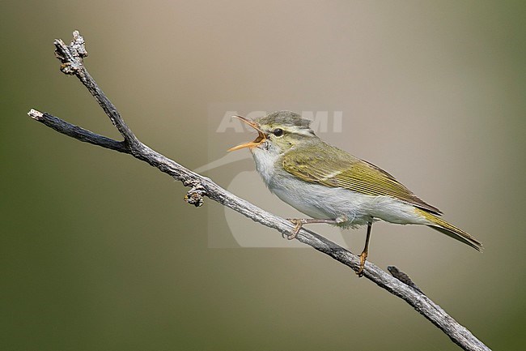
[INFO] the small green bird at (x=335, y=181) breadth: 3.6 centimeters.
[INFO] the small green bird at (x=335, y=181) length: 10.1 centimeters.
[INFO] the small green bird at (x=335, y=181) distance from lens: 32.7 centimeters.
